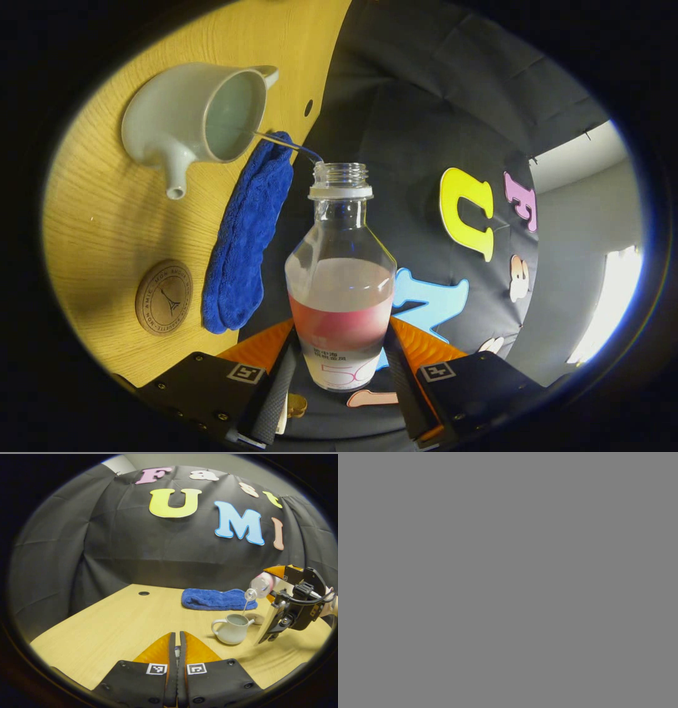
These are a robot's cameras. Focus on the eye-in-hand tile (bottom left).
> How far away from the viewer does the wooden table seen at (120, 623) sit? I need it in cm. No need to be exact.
Roughly 31 centimetres from the viewpoint.
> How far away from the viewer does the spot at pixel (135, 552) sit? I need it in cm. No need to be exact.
Roughly 65 centimetres from the viewpoint.
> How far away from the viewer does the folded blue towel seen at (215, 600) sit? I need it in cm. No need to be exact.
Roughly 46 centimetres from the viewpoint.
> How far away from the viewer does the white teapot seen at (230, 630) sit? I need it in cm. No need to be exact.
Roughly 22 centimetres from the viewpoint.
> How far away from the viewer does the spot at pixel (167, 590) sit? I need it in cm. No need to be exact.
Roughly 67 centimetres from the viewpoint.
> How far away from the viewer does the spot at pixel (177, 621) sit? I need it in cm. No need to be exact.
Roughly 34 centimetres from the viewpoint.
